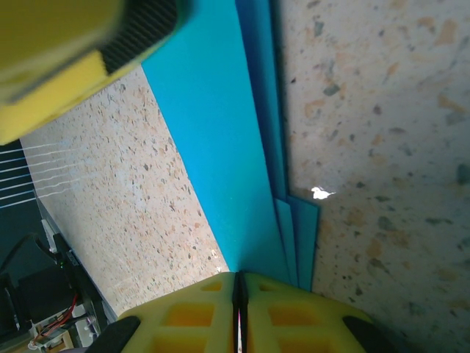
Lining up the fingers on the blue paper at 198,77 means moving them 1.2 cm to the left and 6.2 cm up.
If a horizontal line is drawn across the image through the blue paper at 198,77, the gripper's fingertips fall below it.
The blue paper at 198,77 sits 7.9 cm from the camera.
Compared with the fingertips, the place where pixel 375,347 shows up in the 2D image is lower.
